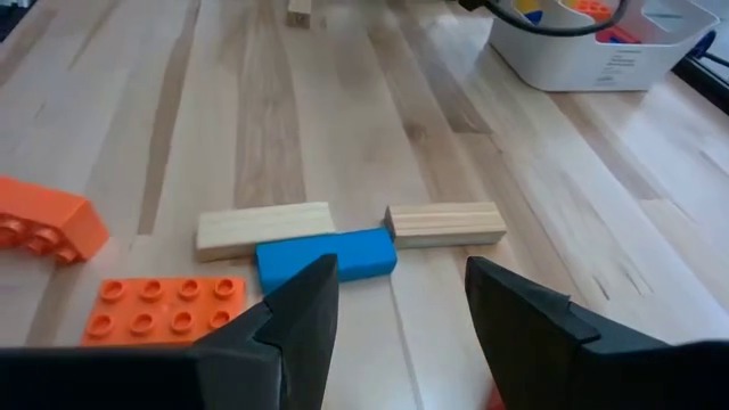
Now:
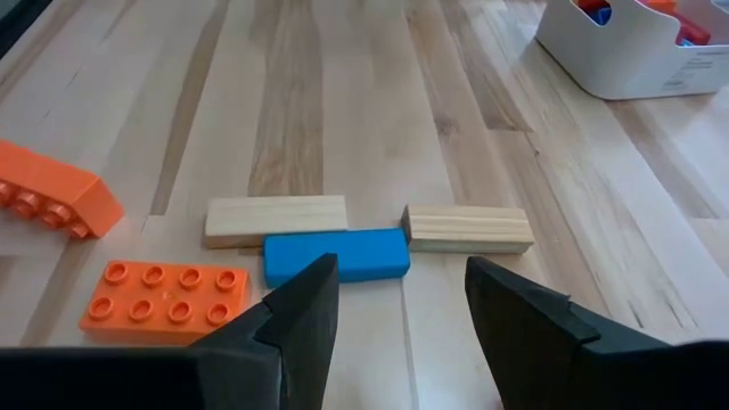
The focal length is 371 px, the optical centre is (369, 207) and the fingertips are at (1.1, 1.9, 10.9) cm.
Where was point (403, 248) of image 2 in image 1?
[389, 246]
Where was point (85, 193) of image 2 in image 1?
[74, 214]
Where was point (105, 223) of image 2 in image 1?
[93, 245]
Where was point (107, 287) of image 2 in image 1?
[104, 305]
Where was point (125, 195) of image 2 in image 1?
[109, 216]
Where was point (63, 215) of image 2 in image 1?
[51, 239]
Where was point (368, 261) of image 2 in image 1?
[357, 260]
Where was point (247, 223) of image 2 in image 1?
[238, 233]
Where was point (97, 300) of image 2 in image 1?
[95, 318]
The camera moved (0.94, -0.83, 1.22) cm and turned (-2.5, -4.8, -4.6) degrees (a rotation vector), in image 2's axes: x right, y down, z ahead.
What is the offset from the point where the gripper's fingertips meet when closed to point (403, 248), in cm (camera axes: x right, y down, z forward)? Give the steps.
Match in image 1: (389, 246)
Lens distortion: small
Without the rotation = (389, 246) rotated by (2.5, 4.8, 4.6) degrees = (418, 233)
Parallax in x = 418 - 403 = 15 px
Pixels from centre = 418 - 369 = 49 px
Depth = (focal length * move right - pixels from centre * move ahead) / parallax = (371 * 0.94 - 49 * 1.22) / 15 = (348.74 - 59.78) / 15 = 288.96 / 15 = 19.3 cm
Right of the camera = (x - centre x) * depth / focal length = (403 - 369) * 19.3 / 371 = 1.8 cm
Down from the camera = (y - centre y) * depth / focal length = (248 - 207) * 19.3 / 371 = 2.1 cm
Offset = (right, down, depth) - fingertips = (1.8, 2.1, 19.3) - (1.1, 1.9, 10.9) = (0.7, 0.2, 8.4) cm
Between the fingers? no
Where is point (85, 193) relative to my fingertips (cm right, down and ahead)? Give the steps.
Match in image 1: (74, 214)
Lens distortion: small
Without the rotation = (74, 214) rotated by (2.5, 4.8, 4.6) degrees = (122, 177)
Parallax in x = 122 - 85 = 37 px
Pixels from centre = 122 - 369 = -247 px
Depth = (focal length * move right - pixels from centre * move ahead) / parallax = (371 * 0.94 - (-247) * 1.22) / 37 = (348.74 - (-301.34)) / 37 = 650.08 / 37 = 17.6 cm
Right of the camera ≈ -13.7 cm
Down from the camera ≈ -0.7 cm
Offset = (right, down, depth) - fingertips = (-13.7, -0.7, 17.6) - (1.1, 1.9, 10.9) = (-14.8, -2.6, 6.7) cm
Between the fingers? no
